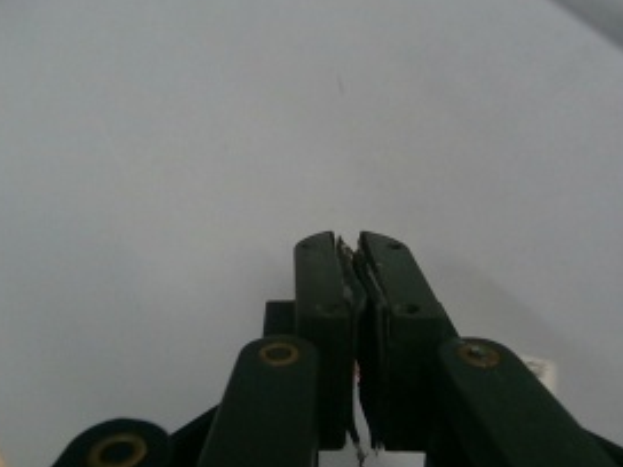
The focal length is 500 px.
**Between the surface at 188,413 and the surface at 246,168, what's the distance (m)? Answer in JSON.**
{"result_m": 0.070}

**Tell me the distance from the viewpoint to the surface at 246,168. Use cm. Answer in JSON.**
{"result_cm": 14.9}

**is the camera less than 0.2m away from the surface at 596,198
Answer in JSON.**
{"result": true}

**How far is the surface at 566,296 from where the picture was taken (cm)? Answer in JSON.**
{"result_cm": 13.0}

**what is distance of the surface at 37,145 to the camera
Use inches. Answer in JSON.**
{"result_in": 6.1}

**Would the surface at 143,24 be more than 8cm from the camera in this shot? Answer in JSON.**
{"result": true}

